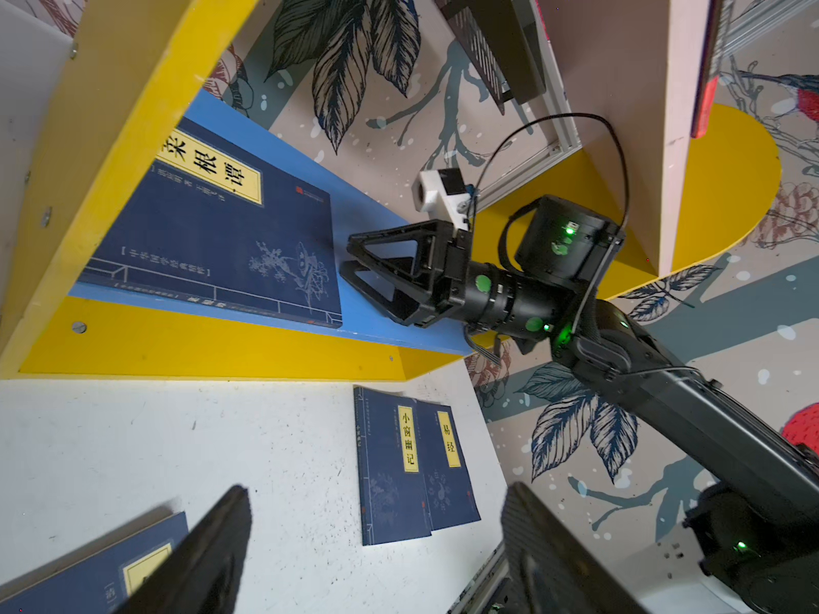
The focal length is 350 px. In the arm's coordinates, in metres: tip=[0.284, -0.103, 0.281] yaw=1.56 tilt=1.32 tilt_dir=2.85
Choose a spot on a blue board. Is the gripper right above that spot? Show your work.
Blue board: at (358, 212)
Going straight down, the gripper lands at: (77, 579)
Gap right in the image ≈ 0.099 m
Gap up in the image ≈ 0.339 m
Image right, in the arm's axes = (cos(yaw), sin(yaw)) = (cos(1.56), sin(1.56)) = (0.011, 1.000)
Image up, in the arm's axes = (-sin(yaw), cos(yaw)) = (-1.000, 0.011)
Move = gap right × image right + gap up × image up = 0.099 × (0.011, 1.000) + 0.339 × (-1.000, 0.011) = (-0.338, 0.103) m
Target = tip + move = (0.284, -0.103) + (-0.338, 0.103) = (-0.054, 0.000) m
Distance to move = √((-0.338)² + 0.103²) = 0.353 m
Lined up (within 0.02 m)? 0.353 ≥ 0.02, so no
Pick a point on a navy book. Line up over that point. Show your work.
Navy book: at (218, 236)
Going straight down, the gripper lands at: (77, 579)
Gap right in the image ≈ -0.037 m (measured in the arm's xy plane; from this camera angle, the point appears right of the landing spot)
Gap up in the image ≈ 0.168 m
Image right, in the arm's axes = (cos(yaw), sin(yaw)) = (cos(1.56), sin(1.56)) = (0.011, 1.000)
Image up, in the arm's axes = (-sin(yaw), cos(yaw)) = (-1.000, 0.011)
Move = gap right × image right + gap up × image up = -0.037 × (0.011, 1.000) + 0.168 × (-1.000, 0.011) = (-0.168, -0.035) m
Target = tip + move = (0.284, -0.103) + (-0.168, -0.035) = (0.116, -0.138) m
Distance to move = √((-0.168)² + (-0.035)²) = 0.172 m
Already lined up (within 0.02 m)? 0.172 ≥ 0.02, so no
